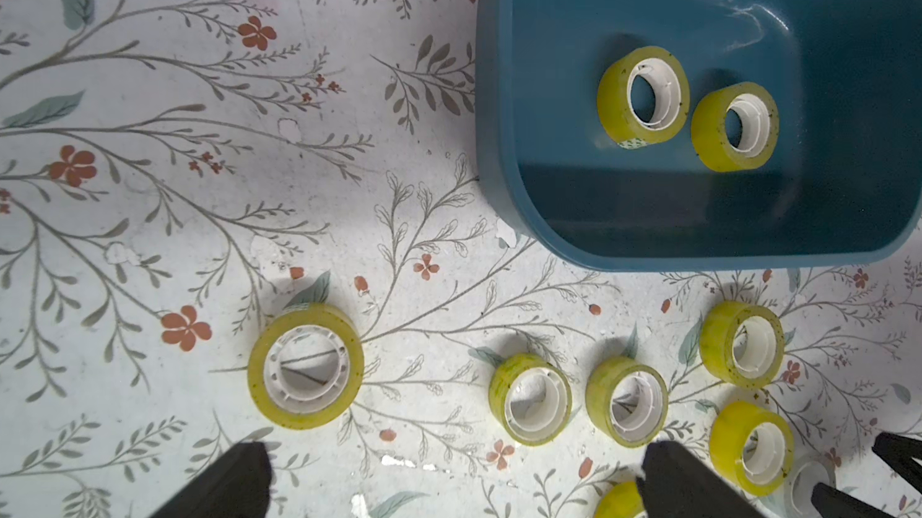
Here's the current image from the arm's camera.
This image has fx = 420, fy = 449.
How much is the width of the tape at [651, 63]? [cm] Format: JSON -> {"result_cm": 5.1}
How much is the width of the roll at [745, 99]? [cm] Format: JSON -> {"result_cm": 5.4}
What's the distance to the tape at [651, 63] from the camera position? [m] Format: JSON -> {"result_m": 0.228}
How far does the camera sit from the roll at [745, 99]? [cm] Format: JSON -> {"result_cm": 25.0}
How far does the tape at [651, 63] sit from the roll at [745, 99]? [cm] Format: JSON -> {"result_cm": 7.2}
